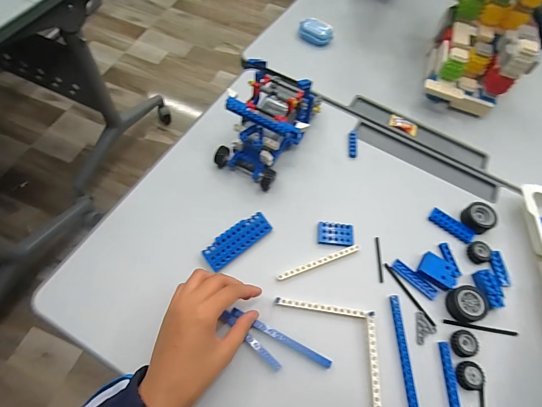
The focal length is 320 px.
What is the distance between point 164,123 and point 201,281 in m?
1.066

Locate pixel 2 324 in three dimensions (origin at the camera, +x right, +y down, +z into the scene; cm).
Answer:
(-71.5, 32.1, 86.3)

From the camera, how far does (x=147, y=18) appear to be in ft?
4.999

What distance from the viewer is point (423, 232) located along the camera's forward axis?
1.487 feet

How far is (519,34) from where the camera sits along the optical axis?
496 millimetres

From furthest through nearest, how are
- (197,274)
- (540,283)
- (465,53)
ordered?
(465,53) → (540,283) → (197,274)

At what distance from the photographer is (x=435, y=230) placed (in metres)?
0.457

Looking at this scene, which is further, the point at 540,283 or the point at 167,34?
the point at 167,34

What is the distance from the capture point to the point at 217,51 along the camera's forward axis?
1499mm

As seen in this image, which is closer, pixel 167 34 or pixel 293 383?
pixel 293 383

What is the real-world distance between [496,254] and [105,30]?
5.599 feet

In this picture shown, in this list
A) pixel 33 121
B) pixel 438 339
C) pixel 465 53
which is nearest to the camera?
pixel 438 339

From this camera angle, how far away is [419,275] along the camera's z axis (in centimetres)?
42.3

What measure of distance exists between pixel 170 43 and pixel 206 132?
3.924 ft

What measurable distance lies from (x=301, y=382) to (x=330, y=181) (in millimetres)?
269

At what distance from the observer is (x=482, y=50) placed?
54.4cm

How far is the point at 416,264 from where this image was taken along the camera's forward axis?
42.7 centimetres

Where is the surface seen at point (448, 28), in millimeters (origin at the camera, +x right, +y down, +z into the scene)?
(316, -310, 576)

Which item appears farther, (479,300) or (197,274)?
(479,300)

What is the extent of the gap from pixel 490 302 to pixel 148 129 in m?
1.182

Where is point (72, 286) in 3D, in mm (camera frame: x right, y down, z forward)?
(-234, 98, 381)

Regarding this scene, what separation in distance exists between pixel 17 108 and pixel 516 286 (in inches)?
62.34

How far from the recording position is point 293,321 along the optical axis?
386 millimetres
